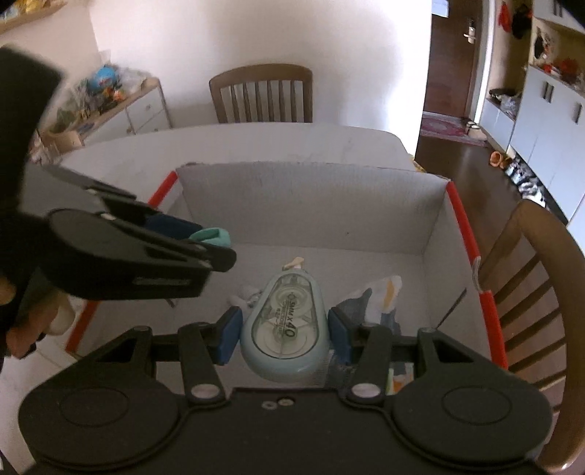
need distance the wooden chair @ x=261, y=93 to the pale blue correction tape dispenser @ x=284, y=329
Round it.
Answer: 120 centimetres
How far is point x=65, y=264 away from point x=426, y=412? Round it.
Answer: 12 centimetres
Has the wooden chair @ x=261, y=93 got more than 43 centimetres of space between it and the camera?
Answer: yep
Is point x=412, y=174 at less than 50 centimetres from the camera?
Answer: yep
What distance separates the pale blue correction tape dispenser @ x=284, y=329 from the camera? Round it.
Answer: 13 centimetres
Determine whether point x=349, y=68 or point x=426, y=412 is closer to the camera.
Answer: point x=426, y=412
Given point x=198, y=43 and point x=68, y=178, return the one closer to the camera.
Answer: point x=68, y=178
